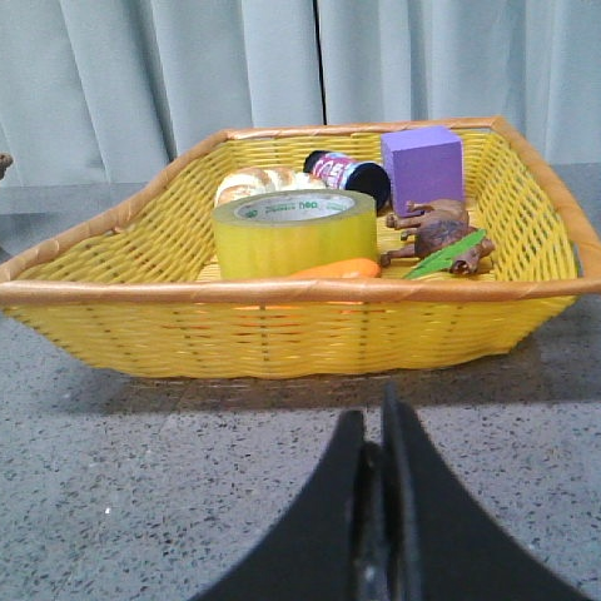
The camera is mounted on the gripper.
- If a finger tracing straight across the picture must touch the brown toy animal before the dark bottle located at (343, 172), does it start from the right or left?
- right
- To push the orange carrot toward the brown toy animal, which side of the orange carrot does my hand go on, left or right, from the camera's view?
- left
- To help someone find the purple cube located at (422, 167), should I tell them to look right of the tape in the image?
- yes
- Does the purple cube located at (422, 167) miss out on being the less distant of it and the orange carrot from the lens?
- yes
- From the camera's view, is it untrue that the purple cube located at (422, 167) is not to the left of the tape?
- no
